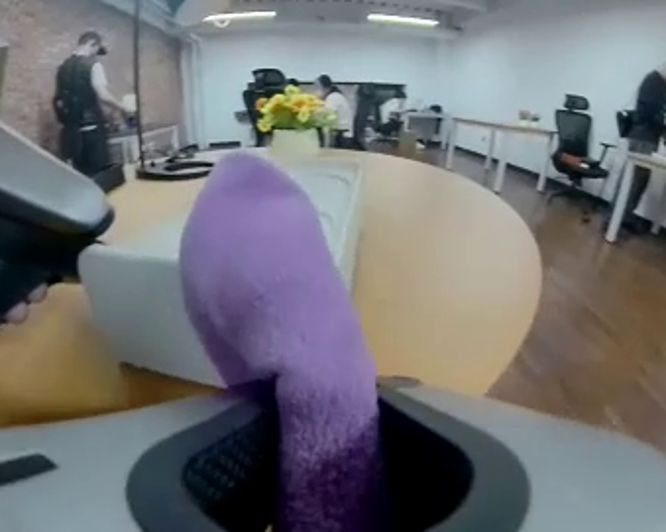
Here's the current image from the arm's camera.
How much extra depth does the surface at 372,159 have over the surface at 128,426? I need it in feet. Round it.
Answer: 2 ft.
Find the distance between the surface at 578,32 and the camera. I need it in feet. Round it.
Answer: About 7 ft from the camera.
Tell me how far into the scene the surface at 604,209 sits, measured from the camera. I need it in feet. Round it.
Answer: Looks like 8 ft.
